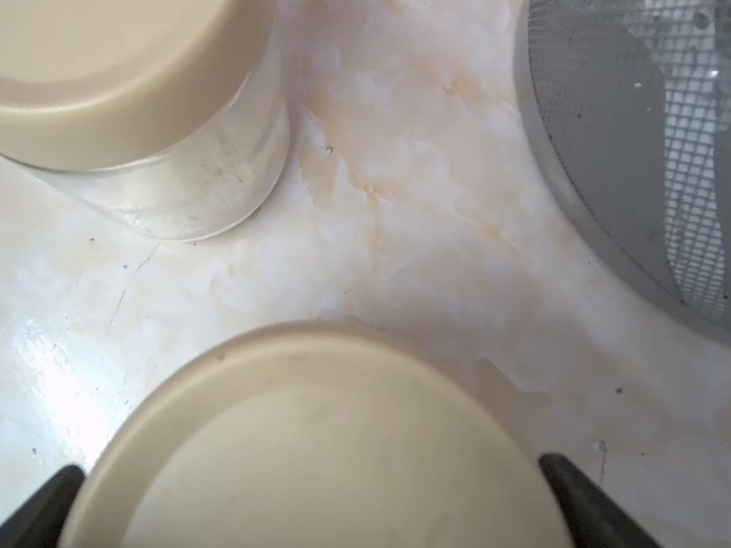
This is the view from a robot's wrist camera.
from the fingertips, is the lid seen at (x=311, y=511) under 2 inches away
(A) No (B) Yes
B
